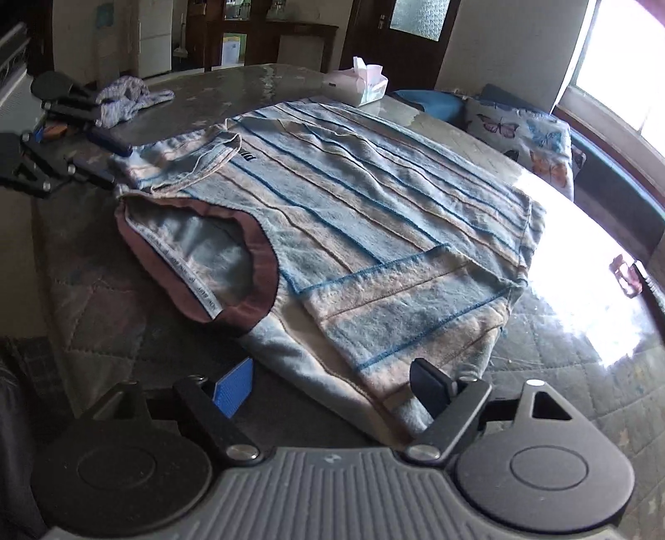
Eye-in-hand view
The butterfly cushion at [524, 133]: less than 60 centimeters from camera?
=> No
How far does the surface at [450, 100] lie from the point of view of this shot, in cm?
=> About 129.8 centimeters
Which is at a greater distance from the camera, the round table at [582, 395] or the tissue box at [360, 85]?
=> The tissue box
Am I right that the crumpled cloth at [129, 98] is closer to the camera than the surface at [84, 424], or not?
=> No
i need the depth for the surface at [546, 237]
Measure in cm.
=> About 32.5 centimeters
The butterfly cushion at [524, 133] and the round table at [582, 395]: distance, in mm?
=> About 1510 millimeters
